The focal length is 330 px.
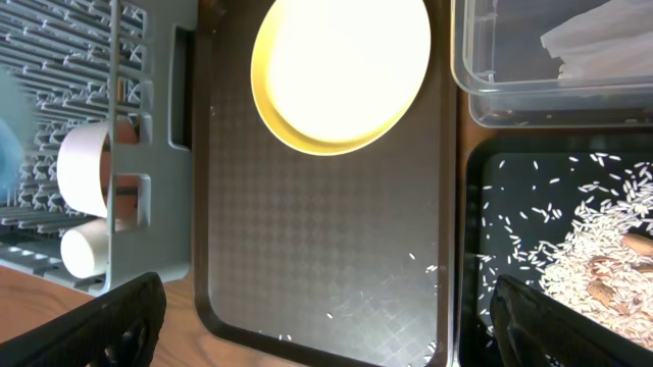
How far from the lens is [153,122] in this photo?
380mm

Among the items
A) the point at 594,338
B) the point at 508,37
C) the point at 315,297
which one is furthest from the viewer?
the point at 315,297

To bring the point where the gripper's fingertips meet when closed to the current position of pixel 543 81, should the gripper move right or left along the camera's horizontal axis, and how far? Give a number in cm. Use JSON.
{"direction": "right", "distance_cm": 13.0}

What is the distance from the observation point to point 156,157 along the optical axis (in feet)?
1.26

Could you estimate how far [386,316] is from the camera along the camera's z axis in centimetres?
30.6

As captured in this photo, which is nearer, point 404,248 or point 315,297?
point 404,248

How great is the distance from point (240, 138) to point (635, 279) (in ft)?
1.21

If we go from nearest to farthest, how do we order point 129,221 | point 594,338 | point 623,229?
1. point 594,338
2. point 623,229
3. point 129,221

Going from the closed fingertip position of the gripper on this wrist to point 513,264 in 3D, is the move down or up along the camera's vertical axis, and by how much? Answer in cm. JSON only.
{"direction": "down", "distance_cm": 3.0}

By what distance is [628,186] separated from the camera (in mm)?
227

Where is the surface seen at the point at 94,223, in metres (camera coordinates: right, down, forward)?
(-0.262, 0.048, 0.376)

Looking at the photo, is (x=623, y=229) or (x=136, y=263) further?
(x=136, y=263)

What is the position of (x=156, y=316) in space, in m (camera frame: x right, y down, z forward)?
(-0.047, 0.038, 0.092)

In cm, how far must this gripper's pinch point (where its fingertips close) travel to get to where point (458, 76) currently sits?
15.1

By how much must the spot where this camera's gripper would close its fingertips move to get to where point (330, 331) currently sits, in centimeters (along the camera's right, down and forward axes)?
(0.7, 11.7, 23.9)

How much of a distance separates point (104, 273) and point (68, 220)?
197 millimetres

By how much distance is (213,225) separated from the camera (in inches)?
15.99

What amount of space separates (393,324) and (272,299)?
13.6 centimetres

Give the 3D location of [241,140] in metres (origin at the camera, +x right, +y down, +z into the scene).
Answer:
(-0.096, -0.049, 0.386)

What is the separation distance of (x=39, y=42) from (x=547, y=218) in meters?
0.64

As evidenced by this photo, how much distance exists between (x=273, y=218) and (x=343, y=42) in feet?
0.65

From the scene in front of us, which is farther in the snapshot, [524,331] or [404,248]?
[404,248]

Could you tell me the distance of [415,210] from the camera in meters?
0.29

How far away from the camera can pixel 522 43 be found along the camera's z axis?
0.838ft

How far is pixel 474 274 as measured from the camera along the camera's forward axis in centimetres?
27.2

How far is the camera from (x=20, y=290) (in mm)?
646

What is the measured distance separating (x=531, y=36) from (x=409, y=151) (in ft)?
0.42
